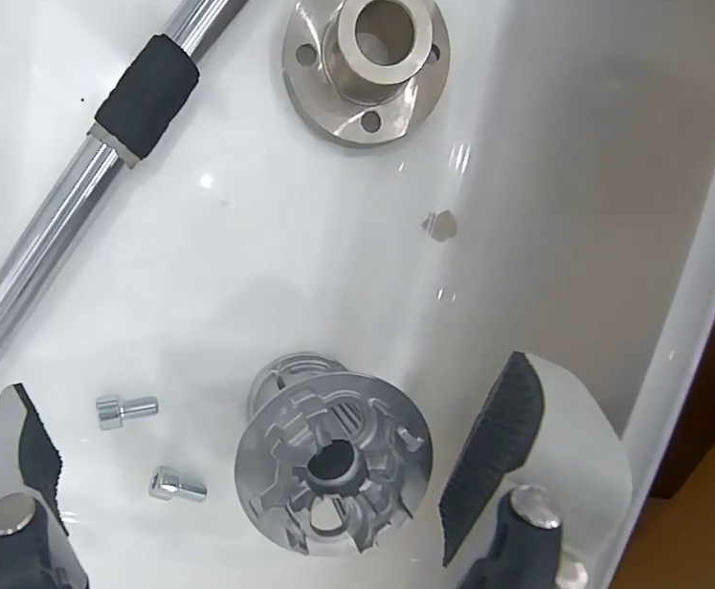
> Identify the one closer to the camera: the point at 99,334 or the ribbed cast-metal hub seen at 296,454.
the ribbed cast-metal hub seen at 296,454
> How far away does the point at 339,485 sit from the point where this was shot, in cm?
11.2 cm
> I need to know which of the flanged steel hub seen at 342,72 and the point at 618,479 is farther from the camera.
the flanged steel hub seen at 342,72
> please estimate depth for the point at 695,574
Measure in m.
0.107 m
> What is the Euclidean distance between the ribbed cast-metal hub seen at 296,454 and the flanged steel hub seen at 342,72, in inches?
4.6 in
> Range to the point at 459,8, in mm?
182 mm
